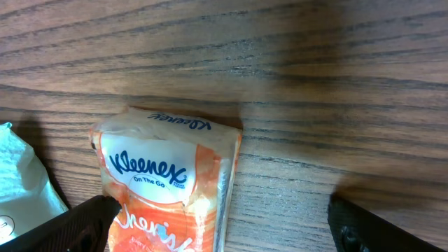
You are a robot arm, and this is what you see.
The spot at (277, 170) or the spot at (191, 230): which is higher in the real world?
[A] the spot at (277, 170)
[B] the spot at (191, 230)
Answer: B
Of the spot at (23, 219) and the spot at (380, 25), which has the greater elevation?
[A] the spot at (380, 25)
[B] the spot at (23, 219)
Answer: B
